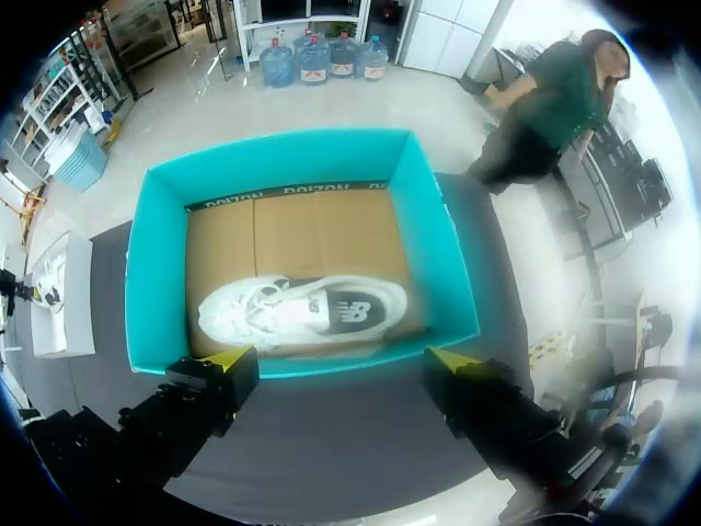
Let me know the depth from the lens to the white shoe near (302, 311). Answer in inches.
11.1in

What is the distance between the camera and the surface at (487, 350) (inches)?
14.2in

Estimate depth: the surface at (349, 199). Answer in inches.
16.0in

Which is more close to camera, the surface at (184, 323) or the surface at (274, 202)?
the surface at (184, 323)

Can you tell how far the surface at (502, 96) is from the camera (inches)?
58.9in

